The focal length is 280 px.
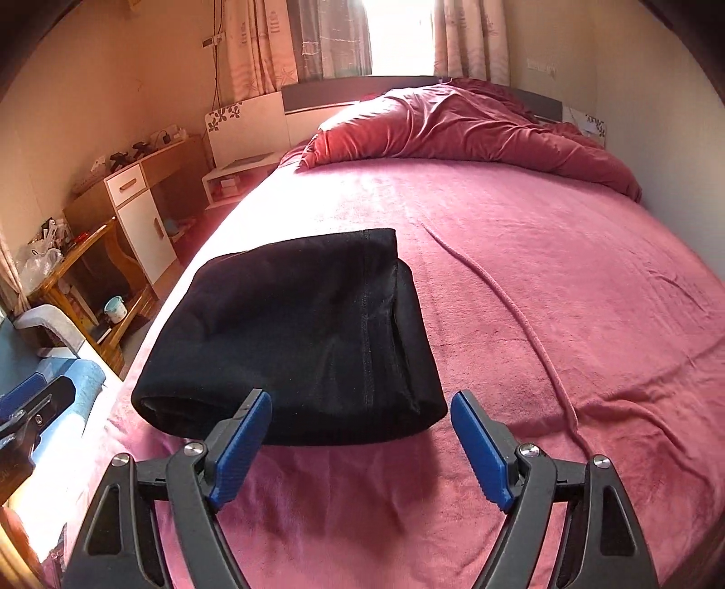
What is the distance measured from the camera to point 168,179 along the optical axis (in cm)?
150.4

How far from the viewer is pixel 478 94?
96.5 centimetres

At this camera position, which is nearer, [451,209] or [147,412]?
[147,412]

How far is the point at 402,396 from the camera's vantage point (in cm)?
15.7

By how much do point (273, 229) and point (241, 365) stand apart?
0.389 meters

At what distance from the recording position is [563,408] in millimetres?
191

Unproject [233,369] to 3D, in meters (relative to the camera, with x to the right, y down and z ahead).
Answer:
(-0.094, 0.039, 0.188)

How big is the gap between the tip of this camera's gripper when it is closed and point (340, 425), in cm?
4.2

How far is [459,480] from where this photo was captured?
169 mm

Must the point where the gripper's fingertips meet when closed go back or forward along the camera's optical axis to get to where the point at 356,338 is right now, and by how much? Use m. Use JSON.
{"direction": "forward", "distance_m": 0.069}

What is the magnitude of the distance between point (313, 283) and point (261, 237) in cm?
31.7

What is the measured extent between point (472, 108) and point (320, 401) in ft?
3.968

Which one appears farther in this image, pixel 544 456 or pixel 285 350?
pixel 285 350

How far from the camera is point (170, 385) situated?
6.81 inches

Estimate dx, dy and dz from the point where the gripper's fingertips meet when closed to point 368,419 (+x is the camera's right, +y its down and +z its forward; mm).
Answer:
(4, 24, 27)

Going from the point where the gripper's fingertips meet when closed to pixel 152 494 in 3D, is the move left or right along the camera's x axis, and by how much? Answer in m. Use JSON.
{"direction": "left", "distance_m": 0.067}

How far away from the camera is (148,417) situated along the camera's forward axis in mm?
182

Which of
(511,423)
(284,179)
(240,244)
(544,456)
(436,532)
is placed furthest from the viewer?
(284,179)

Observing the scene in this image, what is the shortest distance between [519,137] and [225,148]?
1.666 m

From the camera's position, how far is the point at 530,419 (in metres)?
0.192

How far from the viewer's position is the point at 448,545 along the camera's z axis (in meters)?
0.136

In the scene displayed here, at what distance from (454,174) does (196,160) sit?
5.808 ft

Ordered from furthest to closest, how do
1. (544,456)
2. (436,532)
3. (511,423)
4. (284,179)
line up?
(284,179)
(511,423)
(436,532)
(544,456)

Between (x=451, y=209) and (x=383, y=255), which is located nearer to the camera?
(x=383, y=255)

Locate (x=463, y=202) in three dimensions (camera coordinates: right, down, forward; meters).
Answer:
(0.220, -0.245, 0.531)

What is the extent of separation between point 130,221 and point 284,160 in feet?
2.736

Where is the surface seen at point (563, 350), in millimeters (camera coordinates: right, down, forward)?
(213, 36, 235)
